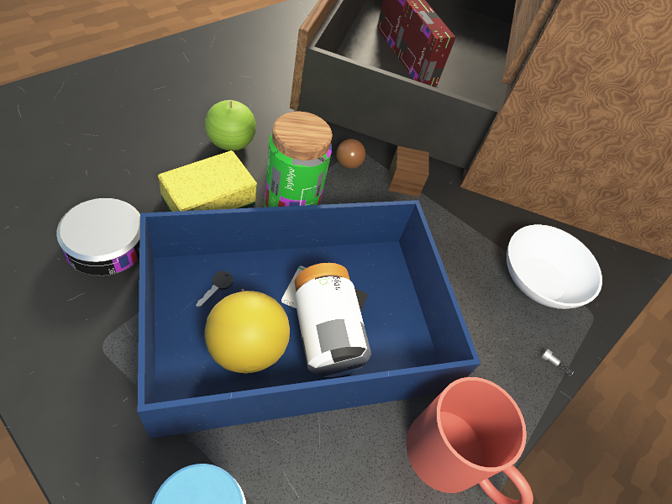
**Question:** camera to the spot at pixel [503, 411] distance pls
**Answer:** The depth is 17.7 inches.

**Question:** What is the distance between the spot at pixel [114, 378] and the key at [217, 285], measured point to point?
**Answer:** Straight line: 5.4 inches.

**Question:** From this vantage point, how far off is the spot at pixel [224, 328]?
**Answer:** I'd say 17.5 inches.

